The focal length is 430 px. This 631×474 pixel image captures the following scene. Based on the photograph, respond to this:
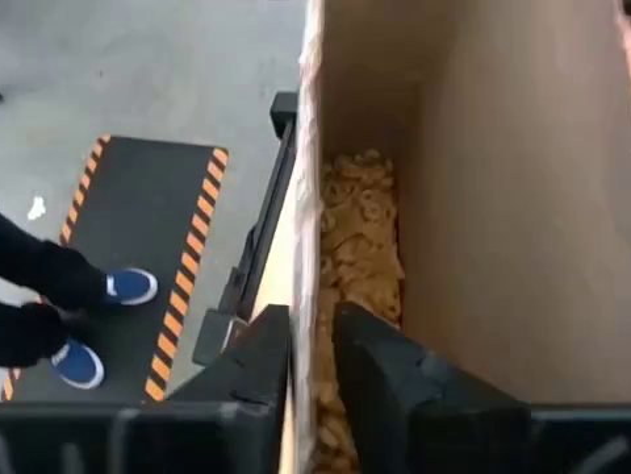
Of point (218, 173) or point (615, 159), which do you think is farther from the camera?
point (218, 173)

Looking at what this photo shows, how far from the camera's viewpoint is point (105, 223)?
132.2cm

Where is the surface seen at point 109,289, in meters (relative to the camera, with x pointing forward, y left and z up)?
(1.162, 0.588, -0.148)

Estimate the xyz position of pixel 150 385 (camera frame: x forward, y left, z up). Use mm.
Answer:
(1139, 459, -411)

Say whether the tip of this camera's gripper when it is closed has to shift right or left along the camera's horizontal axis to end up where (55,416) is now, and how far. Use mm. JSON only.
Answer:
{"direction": "left", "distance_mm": 21}

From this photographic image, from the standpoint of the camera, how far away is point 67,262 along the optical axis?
102.4 centimetres

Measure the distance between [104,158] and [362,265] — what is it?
1397 mm

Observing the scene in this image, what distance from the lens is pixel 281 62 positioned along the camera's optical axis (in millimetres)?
1477

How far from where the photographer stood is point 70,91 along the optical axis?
4.961 ft

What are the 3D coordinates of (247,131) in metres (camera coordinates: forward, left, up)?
(1.397, 0.227, 0.350)

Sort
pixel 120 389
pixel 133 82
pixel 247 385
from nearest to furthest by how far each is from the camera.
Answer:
pixel 247 385 → pixel 120 389 → pixel 133 82

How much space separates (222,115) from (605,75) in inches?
55.33

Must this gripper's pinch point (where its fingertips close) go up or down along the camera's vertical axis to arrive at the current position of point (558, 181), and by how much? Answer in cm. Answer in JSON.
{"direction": "up", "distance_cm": 3.7}

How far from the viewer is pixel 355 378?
0.087m

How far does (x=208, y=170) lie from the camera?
135.7 cm

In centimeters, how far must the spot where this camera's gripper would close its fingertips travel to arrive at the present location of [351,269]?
15.2

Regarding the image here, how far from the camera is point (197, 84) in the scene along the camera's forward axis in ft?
4.842

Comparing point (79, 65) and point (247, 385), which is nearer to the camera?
point (247, 385)

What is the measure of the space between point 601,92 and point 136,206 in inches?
54.20

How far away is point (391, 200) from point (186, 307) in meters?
1.049

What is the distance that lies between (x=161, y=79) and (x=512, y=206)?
1573 millimetres

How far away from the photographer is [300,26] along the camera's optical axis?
1.519 metres

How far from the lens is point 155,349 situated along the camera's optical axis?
1.173m

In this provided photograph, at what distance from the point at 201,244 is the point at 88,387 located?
0.514 metres

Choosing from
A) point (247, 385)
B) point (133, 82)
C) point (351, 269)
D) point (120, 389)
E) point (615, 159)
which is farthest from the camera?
point (133, 82)

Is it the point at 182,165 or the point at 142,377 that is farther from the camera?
the point at 182,165

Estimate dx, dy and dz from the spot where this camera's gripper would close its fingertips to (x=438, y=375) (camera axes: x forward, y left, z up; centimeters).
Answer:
(-4.2, -1.9, -0.2)
